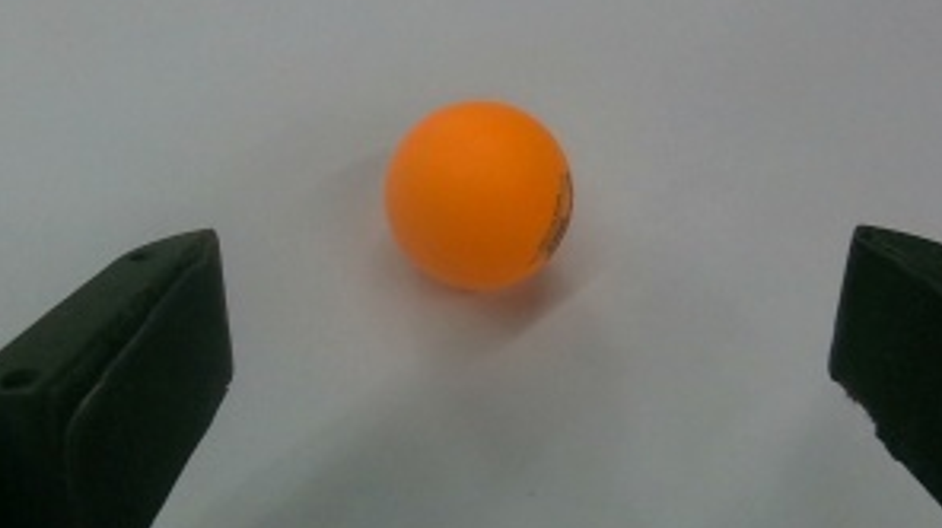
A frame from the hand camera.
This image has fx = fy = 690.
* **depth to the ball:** 13.2 centimetres
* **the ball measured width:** 3.7 centimetres
